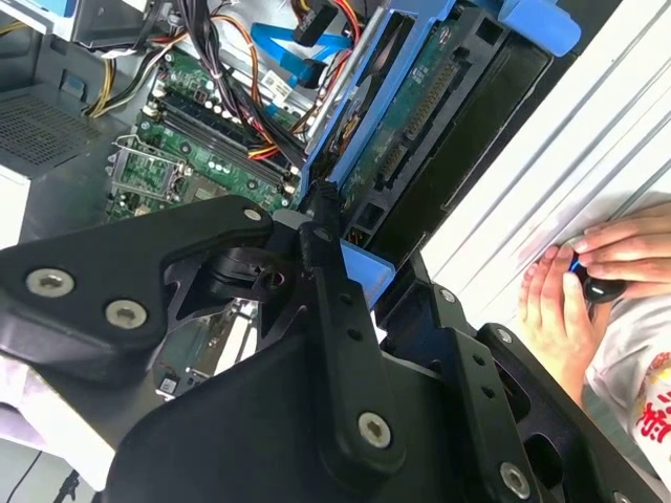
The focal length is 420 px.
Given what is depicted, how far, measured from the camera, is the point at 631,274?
0.404 meters

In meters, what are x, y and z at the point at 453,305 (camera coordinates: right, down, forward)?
(0.035, 0.016, 0.121)

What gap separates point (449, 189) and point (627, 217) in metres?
0.409

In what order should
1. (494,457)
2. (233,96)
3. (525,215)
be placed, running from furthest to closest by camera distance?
1. (525,215)
2. (233,96)
3. (494,457)

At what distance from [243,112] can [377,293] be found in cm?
27.0

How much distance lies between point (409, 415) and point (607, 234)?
1.430ft

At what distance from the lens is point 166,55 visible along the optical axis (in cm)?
37.3

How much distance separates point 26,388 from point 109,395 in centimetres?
1.2

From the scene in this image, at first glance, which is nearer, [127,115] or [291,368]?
[291,368]

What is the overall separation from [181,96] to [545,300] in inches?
16.86

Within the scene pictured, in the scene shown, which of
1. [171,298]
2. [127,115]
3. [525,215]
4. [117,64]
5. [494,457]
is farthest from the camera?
[525,215]

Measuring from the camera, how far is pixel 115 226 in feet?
0.264

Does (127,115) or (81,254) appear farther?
(127,115)

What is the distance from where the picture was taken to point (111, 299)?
2.60 inches

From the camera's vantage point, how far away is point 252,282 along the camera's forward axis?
0.351ft

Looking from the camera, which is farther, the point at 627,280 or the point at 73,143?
the point at 627,280

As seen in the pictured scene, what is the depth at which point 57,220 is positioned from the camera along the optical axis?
36.5 cm

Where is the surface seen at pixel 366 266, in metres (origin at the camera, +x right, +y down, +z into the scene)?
(0.010, 0.005, 0.122)

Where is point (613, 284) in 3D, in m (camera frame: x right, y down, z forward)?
(0.290, 0.036, 0.426)

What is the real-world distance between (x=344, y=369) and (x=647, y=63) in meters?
0.458

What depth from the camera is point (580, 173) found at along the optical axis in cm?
42.8

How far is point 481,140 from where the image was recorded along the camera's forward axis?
111mm

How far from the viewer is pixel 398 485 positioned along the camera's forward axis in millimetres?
63
